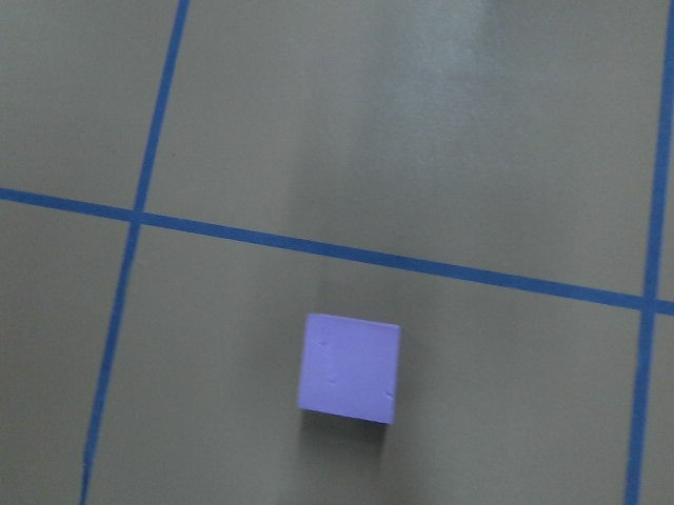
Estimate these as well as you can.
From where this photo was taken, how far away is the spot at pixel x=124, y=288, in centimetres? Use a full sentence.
The spot at pixel x=124, y=288 has a depth from the camera of 39.9 centimetres.
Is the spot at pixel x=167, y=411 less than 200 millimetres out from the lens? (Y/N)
N
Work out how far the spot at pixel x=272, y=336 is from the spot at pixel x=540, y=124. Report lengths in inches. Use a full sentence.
The distance separating the spot at pixel x=272, y=336 and the spot at pixel x=540, y=124 is roughly 10.5 inches.
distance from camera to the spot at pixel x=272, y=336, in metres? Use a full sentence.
The camera sees the spot at pixel x=272, y=336 at a depth of 0.382 metres.
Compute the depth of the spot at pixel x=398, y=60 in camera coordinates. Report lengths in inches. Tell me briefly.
The spot at pixel x=398, y=60 sits 15.7 inches from the camera.
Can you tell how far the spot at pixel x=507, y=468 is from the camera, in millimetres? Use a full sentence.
From where the picture was taken, the spot at pixel x=507, y=468 is about 351 millimetres away.
